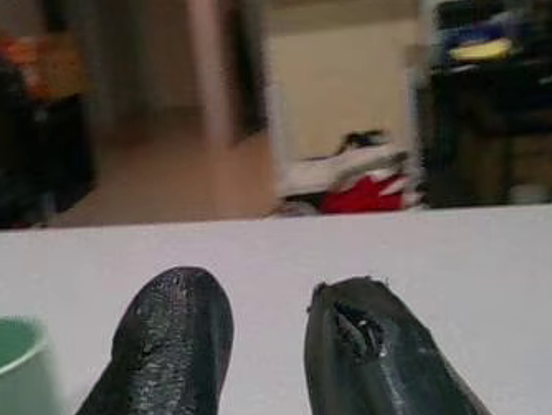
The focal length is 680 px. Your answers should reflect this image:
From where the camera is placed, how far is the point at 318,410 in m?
0.090

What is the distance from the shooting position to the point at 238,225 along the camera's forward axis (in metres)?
0.797

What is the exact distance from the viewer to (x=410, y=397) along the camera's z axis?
6.6 centimetres

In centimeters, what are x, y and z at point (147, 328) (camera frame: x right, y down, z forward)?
(-1.5, 1.4, 7.6)

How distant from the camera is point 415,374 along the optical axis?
0.069m

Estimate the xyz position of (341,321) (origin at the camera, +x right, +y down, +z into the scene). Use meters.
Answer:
(0.008, 0.014, 0.080)

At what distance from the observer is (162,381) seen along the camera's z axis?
6.7 centimetres

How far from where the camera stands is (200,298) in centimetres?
8.3

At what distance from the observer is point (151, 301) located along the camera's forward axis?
0.271 feet

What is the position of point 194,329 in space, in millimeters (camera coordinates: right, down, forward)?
(-9, 14, 76)

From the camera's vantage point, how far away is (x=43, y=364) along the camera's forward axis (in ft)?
1.126

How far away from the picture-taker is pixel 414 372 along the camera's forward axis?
69 mm

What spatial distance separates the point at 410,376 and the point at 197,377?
2.2 cm
